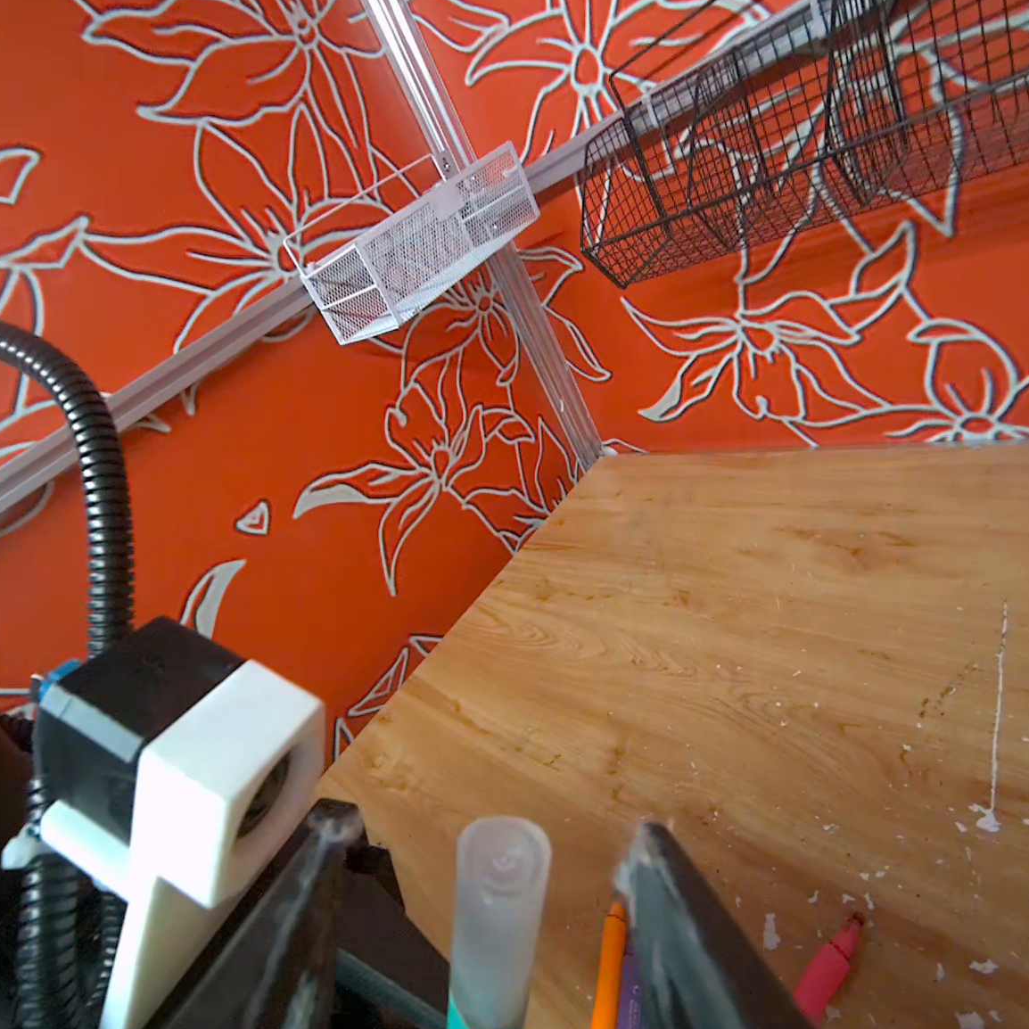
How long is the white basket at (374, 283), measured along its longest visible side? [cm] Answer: 27.7 centimeters
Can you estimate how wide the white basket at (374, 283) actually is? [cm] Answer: 10.3 centimeters
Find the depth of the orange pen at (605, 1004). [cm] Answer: 36.1 centimeters
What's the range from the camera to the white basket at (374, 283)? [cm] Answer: 59.3 centimeters
